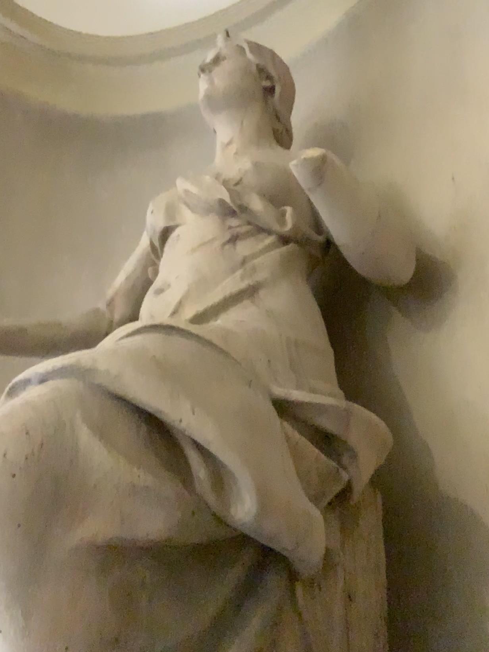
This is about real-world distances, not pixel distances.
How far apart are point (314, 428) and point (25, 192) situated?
8.74 feet

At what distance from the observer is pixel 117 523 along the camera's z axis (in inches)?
43.4

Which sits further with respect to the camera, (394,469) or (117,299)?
(117,299)

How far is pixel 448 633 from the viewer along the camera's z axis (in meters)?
1.66

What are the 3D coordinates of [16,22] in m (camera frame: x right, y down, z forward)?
(-1.37, -1.83, 3.86)

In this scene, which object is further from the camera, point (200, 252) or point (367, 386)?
point (367, 386)

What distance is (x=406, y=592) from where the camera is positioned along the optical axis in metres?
1.82

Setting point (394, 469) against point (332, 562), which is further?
point (394, 469)

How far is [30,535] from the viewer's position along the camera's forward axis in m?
1.04

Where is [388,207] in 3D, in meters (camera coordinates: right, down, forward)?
(0.45, -0.37, 1.99)

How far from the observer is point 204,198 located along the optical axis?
210 centimetres

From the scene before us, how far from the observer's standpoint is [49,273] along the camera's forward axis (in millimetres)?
3343

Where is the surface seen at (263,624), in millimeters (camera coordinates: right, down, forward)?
(37, 581, 1253)

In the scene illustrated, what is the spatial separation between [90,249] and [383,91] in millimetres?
1678

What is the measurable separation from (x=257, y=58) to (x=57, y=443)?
198cm

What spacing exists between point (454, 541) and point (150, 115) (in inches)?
121

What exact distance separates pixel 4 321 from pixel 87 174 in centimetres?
105

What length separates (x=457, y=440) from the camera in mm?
1811

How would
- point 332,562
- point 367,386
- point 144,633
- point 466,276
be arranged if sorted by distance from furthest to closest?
point 367,386, point 466,276, point 332,562, point 144,633

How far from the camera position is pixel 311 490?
139 centimetres

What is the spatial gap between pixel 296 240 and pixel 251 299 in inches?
16.1

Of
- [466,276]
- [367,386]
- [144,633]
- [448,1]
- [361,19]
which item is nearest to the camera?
[144,633]

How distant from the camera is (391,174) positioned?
247 centimetres
